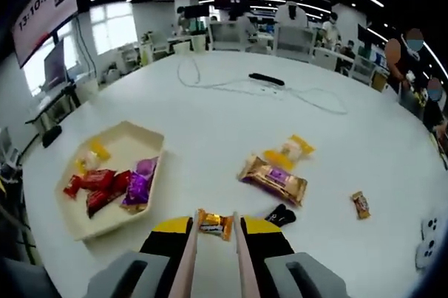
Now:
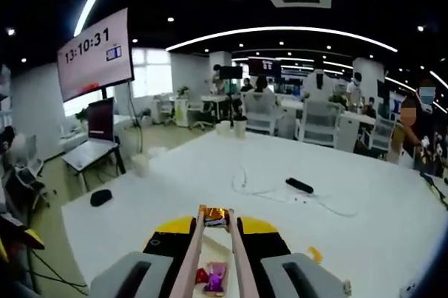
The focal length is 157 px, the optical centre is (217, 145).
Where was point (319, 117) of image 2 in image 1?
[293, 46]
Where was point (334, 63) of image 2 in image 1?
[311, 5]
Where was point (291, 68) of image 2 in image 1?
[264, 9]
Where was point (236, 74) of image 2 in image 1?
[202, 12]
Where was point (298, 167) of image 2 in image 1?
[266, 69]
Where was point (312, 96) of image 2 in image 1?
[284, 23]
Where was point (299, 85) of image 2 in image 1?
[272, 24]
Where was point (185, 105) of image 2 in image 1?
[150, 49]
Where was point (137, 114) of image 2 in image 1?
[103, 69]
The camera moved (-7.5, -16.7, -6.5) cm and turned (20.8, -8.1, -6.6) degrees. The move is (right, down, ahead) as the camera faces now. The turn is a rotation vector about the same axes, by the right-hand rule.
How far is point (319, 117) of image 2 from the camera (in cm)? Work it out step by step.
Match in image 1: (293, 46)
Lens distortion: too large to triangulate
Depth ≈ 147.4 cm
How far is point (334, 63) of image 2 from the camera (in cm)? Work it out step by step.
Match in image 1: (311, 5)
Lens distortion: too large to triangulate
Depth ≈ 407.8 cm
